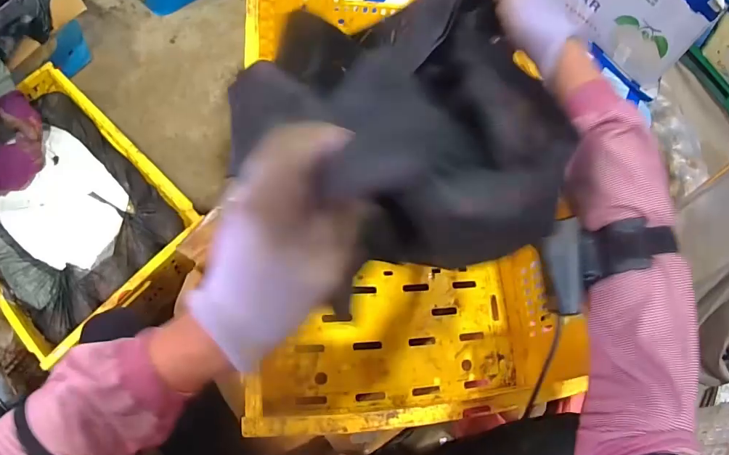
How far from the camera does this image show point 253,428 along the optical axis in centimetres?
31.7

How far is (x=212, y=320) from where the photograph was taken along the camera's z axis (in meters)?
0.230

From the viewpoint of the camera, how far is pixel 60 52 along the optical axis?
925 millimetres

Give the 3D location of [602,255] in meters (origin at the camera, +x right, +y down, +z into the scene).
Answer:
(0.169, 0.021, 0.282)

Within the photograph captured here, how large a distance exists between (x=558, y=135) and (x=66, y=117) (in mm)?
922

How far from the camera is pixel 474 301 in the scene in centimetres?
63.8

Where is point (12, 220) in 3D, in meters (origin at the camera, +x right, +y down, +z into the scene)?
(-0.693, -0.004, 0.687)

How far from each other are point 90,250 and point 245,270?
0.614 meters

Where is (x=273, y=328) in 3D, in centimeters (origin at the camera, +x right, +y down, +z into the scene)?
(-4.7, 5.4, 23.0)

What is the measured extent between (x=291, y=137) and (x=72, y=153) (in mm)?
729

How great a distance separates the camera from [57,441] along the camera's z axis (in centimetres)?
21.2

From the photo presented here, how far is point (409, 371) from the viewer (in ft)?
1.896

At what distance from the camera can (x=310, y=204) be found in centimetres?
23.5

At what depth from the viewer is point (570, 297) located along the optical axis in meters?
0.293

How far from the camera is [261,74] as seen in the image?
0.428m
